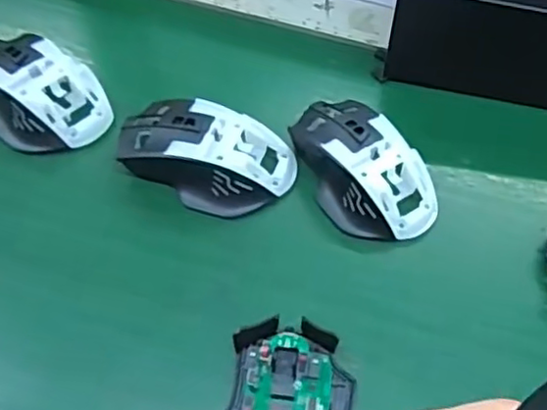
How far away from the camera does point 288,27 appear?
52.0 cm

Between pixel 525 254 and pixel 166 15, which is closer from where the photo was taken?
pixel 525 254

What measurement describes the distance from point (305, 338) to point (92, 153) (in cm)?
19.6

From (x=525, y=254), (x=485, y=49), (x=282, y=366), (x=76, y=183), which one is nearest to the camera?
(x=282, y=366)

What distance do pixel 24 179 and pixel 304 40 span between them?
23.3cm

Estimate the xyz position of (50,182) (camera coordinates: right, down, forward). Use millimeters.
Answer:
(-142, -15, 436)

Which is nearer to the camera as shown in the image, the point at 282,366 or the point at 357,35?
the point at 282,366

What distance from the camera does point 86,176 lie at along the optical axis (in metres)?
0.44

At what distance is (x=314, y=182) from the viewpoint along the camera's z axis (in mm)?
428

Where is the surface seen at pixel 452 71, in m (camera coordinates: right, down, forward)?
(0.142, -0.106, 0.492)

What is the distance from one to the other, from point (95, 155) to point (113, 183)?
0.096ft

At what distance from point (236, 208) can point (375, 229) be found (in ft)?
0.30

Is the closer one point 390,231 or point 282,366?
point 282,366

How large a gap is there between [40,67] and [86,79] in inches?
1.16

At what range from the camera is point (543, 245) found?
1.297 ft

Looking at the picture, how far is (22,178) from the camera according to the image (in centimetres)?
43.8

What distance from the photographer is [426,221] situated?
41.0 cm

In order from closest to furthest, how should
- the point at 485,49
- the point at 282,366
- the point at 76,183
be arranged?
1. the point at 282,366
2. the point at 76,183
3. the point at 485,49

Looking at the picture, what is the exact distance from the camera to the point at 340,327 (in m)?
0.38

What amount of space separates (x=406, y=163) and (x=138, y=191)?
0.17m

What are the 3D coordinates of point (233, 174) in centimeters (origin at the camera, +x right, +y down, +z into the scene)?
(-2.4, -2.0, 40.9)

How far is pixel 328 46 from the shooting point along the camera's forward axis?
51.2 centimetres

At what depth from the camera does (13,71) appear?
442 mm
